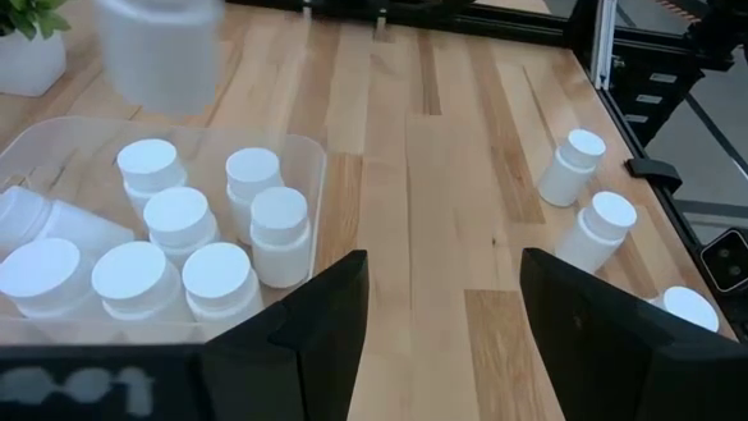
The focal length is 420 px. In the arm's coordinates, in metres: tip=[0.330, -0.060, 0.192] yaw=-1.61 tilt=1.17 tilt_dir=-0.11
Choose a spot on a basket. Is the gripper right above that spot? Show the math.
Basket: pixel (313, 165)
Where the gripper would land: below the image
Gap right in the image ≈ -0.067 m
Gap up in the image ≈ 0.187 m
Image right, in the arm's axes = (cos(yaw), sin(yaw)) = (cos(-1.61), sin(-1.61)) = (-0.039, -0.999)
Image up, in the arm's axes = (-sin(yaw), cos(yaw)) = (0.999, -0.039)
Move = gap right × image right + gap up × image up = -0.067 × (-0.039, -0.999) + 0.187 × (0.999, -0.039) = (0.189, 0.060) m
New position = tip + move = (0.330, -0.060) + (0.189, 0.060) = (0.519, 0.000) m
Distance to move = √(0.189² + 0.060²) = 0.198 m
Lined up (within 0.02 m)? 0.198 ≥ 0.02, so no
